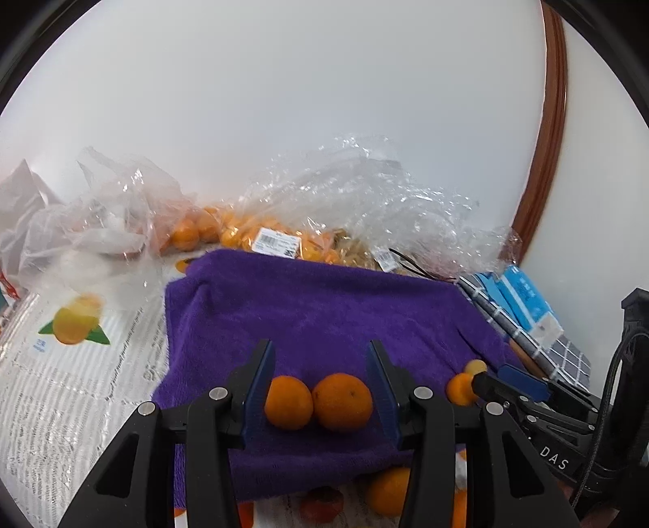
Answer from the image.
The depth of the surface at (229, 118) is 30.6 centimeters.
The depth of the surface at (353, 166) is 38.3 centimeters.
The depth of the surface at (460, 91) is 33.8 centimeters.
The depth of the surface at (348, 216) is 38.3 centimeters.
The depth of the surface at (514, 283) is 36.6 centimeters.
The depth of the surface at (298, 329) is 22.8 centimeters.
